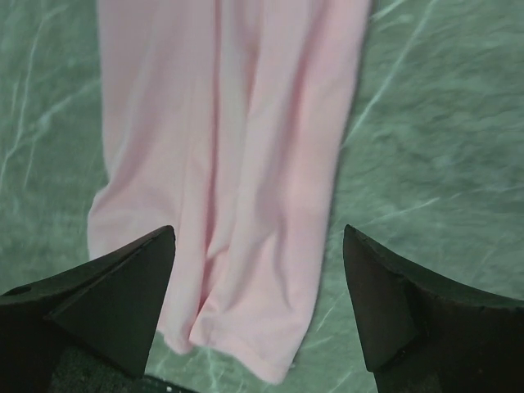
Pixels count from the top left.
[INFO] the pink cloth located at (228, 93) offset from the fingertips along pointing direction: 6.1 inches
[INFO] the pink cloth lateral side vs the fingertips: Left
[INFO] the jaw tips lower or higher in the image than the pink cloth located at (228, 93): Lower
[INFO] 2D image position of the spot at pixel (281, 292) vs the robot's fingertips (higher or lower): Lower
